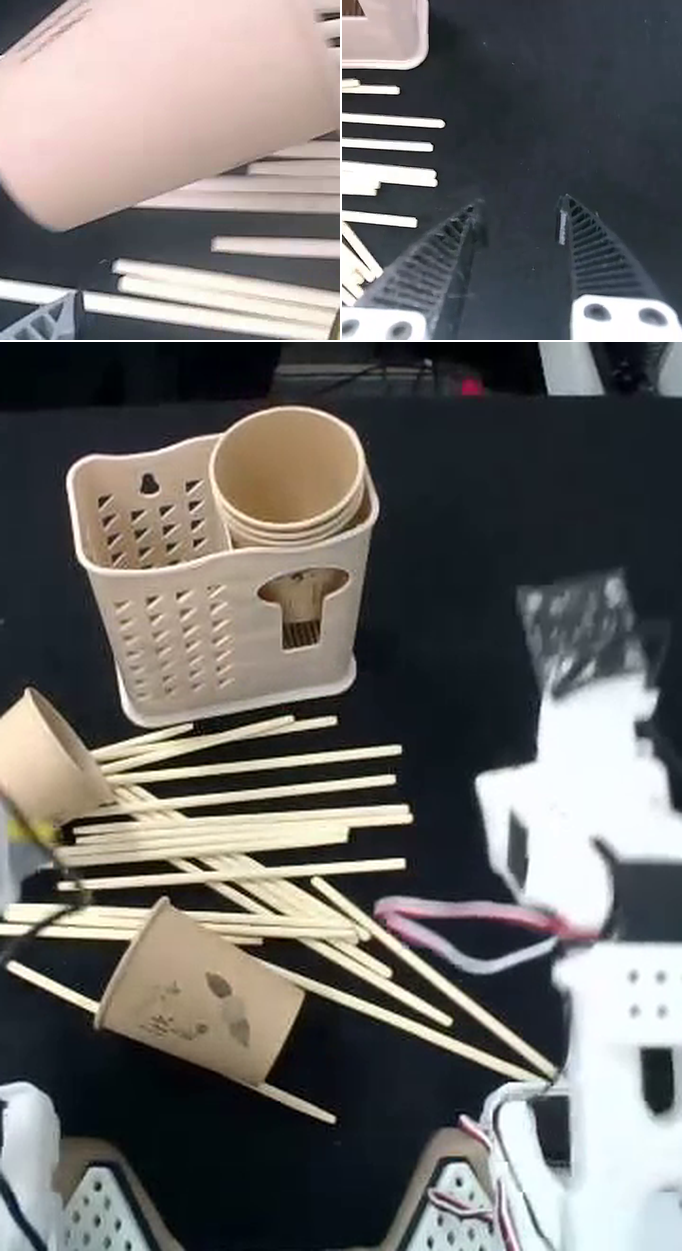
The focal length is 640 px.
Q: Check whether the cup @ 152,68 lies at a greater depth than point 128,288.
A: No
Q: Is point 262,111 or point 60,272 the nearer one? Answer in a sentence.
A: I'd say point 262,111.
Q: Tell me the distance from the camera to point 147,13. Answer in a sentence.
A: I'd estimate 15.8 cm.
Q: Determine whether point 272,286 or point 301,19 is closer to the camera. Tell me briefly.
A: Point 301,19, it seems.
Q: Looking at this photo, what's the depth of point 323,193? Tell me briefly.
A: Looks like 21.8 cm.
Q: How far do you reckon the cup @ 152,68 is from point 301,19? Tell me briefly.
A: Best guess: 3.7 cm.
